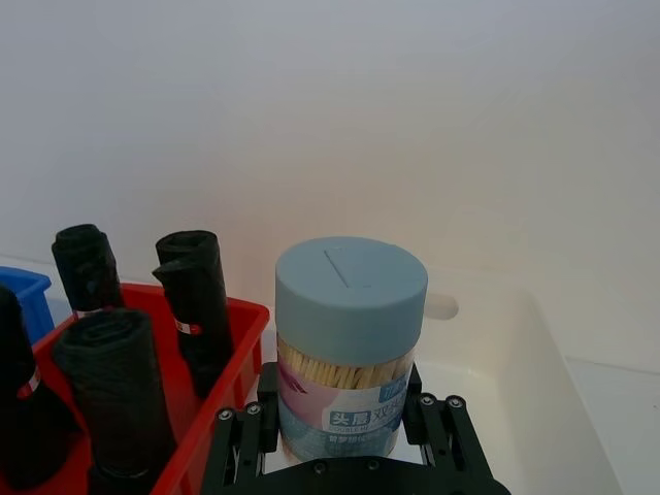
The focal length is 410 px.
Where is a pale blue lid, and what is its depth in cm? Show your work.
Location: (349, 293)
Opposite edges: (276, 297), (423, 304)
Size in the image = √((423 − 276)² + (304 − 297)²) = 147 px
Real size ≈ 4.2 cm
Distance = focal length × real size / size in the image = 410 × 4.2 / 147 = 11.7 cm
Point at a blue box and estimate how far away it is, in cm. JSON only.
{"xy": [26, 284], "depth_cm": 43.5}
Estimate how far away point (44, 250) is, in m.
0.578
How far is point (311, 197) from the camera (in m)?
0.443
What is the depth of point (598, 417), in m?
0.388
